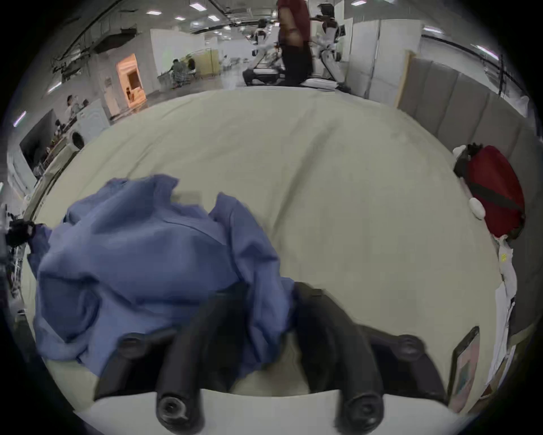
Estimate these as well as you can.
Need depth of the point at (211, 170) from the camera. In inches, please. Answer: 7.4
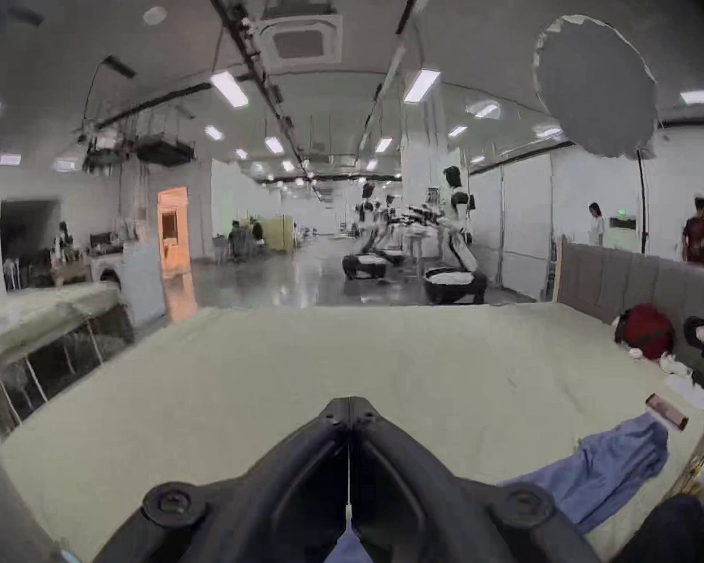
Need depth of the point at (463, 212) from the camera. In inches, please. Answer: 97.2
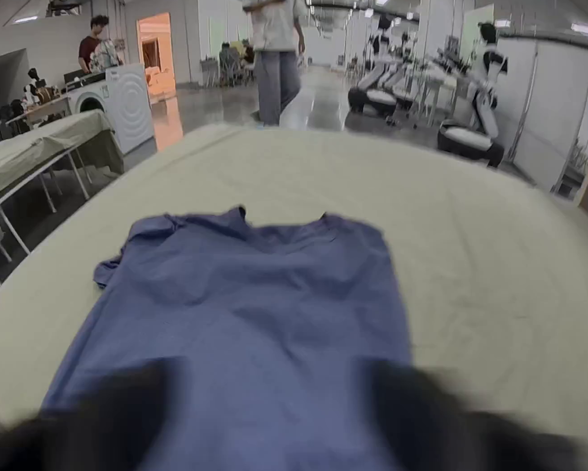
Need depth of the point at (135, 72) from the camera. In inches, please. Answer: 69.6
